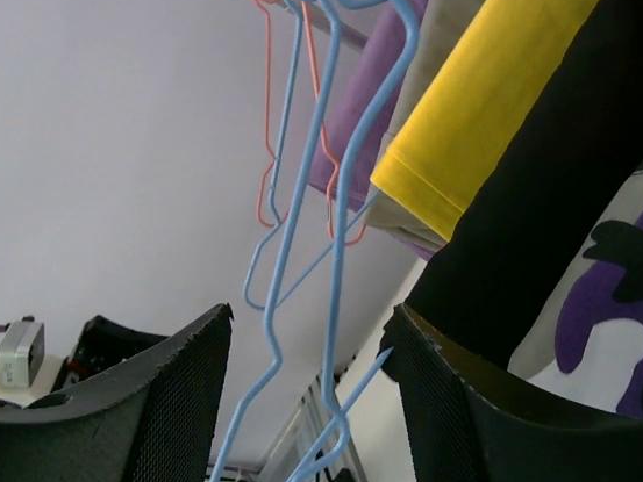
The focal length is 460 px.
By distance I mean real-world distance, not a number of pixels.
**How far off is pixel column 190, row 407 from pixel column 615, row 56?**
About 10.4 in

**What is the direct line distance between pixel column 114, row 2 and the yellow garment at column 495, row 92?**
About 18.5 in

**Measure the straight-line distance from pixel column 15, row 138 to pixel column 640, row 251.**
About 26.7 in

